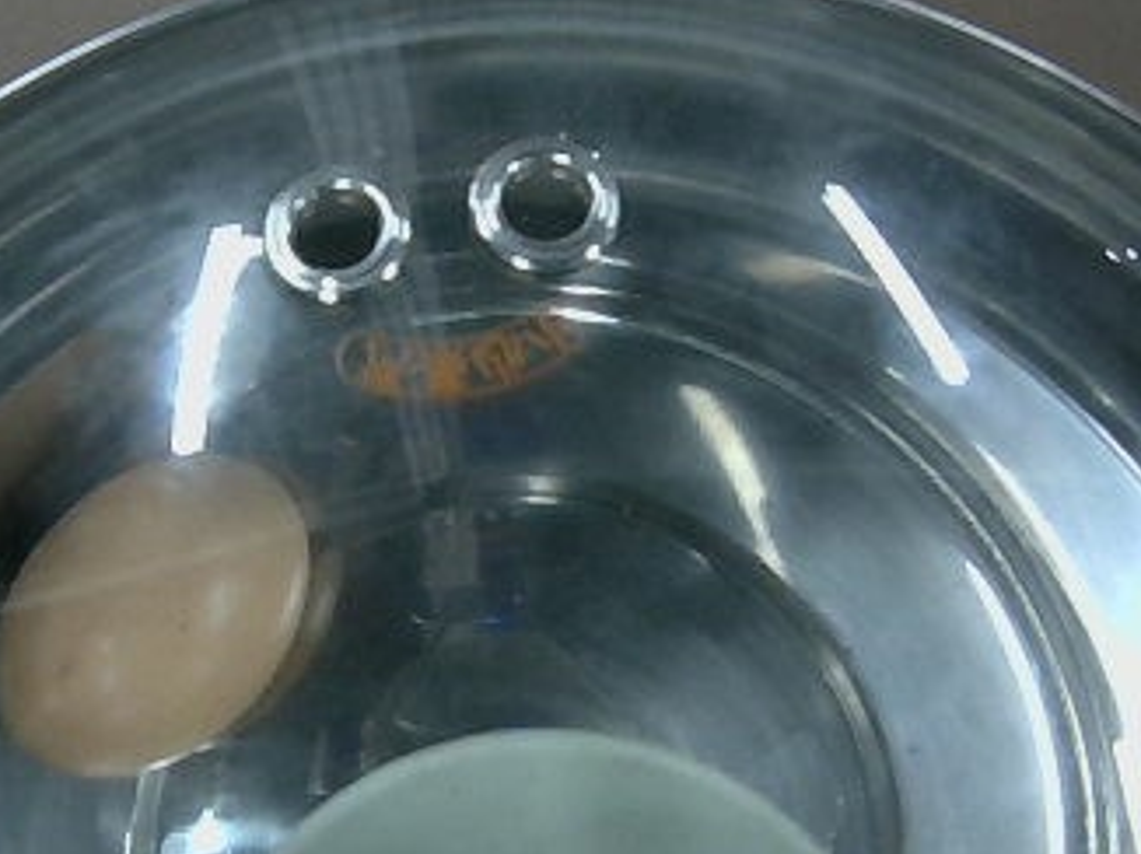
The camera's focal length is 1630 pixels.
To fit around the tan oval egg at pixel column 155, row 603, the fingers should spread 5.4 centimetres.
